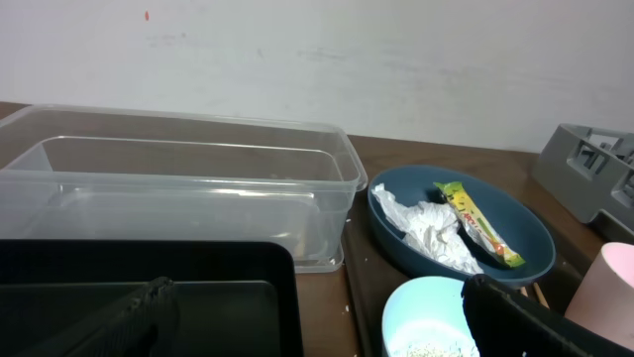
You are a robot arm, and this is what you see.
The remaining forward travel before the fingers are even with the round blue plate at pixel (408, 181) is 31.7 cm.
The gap between the jaw tips and the black tray at pixel (64, 277) is about 27.2 cm.
Along the gripper's pointing direction, the white bowl at pixel (423, 315) lies ahead of the fingertips by 12.0 cm.
